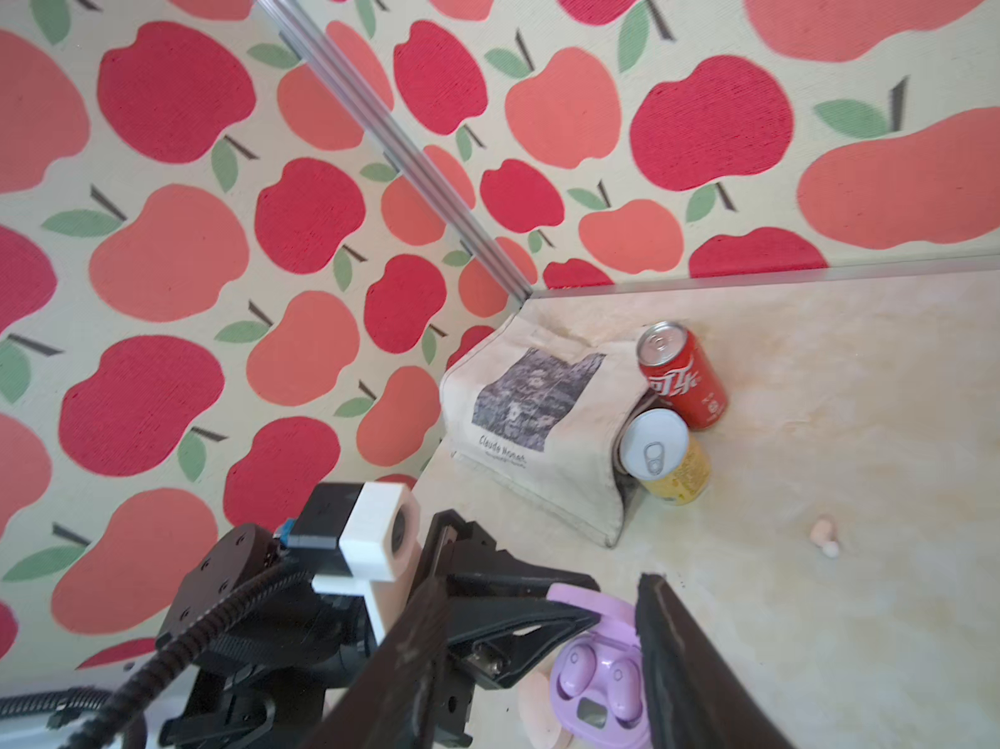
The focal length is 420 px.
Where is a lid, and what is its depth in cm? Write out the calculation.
Pixel: (654, 445)
Opposite edges: (633, 475), (675, 413)
Apparent size = sqrt((675 - 633)^2 + (475 - 413)^2) = 75 px
Physical size ≈ 7.4 cm
Depth = focal length * physical size / apparent size = 420 * 7.4 / 75 = 41.4 cm
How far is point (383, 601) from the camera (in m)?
0.20
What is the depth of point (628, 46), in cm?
46.4
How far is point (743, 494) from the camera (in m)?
0.41
